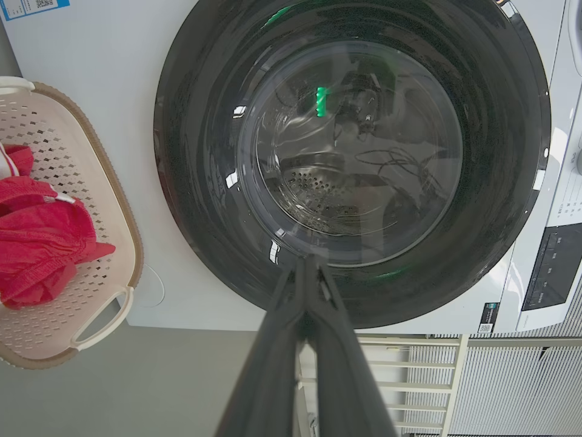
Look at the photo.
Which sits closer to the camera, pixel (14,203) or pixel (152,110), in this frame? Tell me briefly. Between pixel (14,203) and pixel (152,110), the one more in the foreground is pixel (14,203).
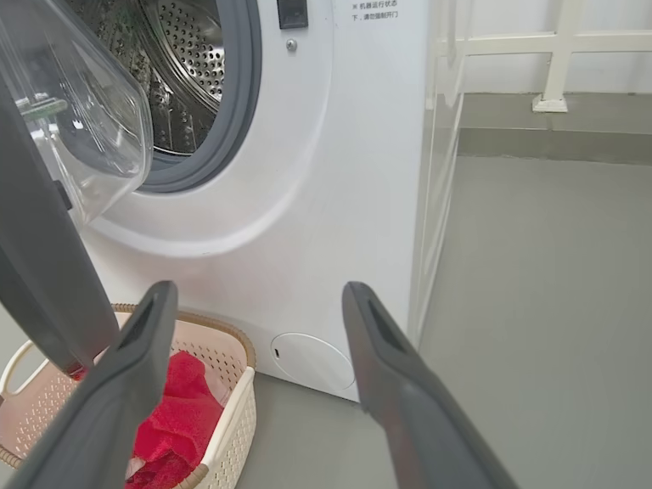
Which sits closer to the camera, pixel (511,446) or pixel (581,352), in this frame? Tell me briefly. Between pixel (511,446) and pixel (581,352), the one more in the foreground is pixel (511,446).
